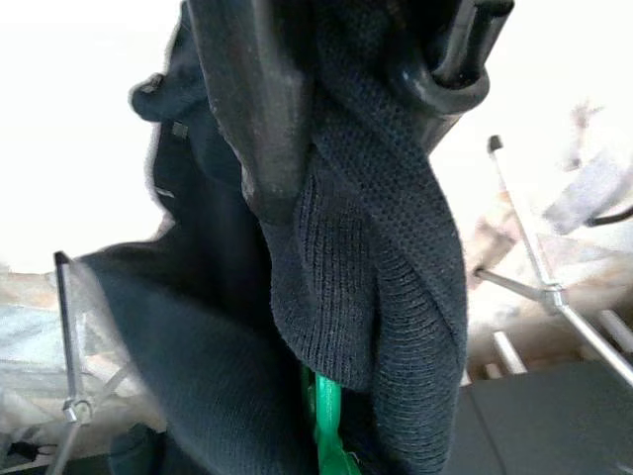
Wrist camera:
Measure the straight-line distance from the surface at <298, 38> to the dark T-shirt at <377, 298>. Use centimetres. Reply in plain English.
Taking depth into account, the surface at <298, 38> and the dark T-shirt at <377, 298> are 4.7 cm apart.
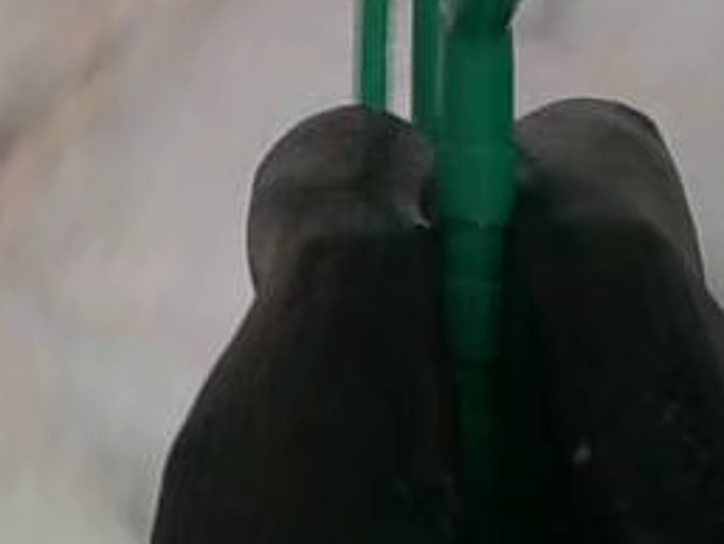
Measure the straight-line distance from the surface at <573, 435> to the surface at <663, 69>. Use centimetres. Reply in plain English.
Taking depth into account, the surface at <573, 435> and the surface at <663, 69> are 57.7 cm apart.
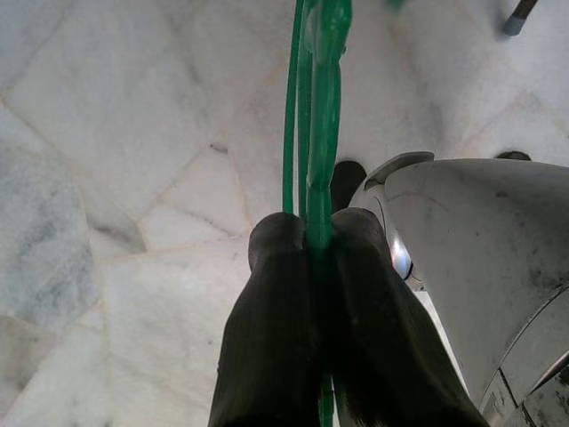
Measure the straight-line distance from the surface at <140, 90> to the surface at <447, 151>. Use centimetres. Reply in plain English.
Taking depth into account, the surface at <140, 90> and the surface at <447, 151> are 52.1 cm apart.
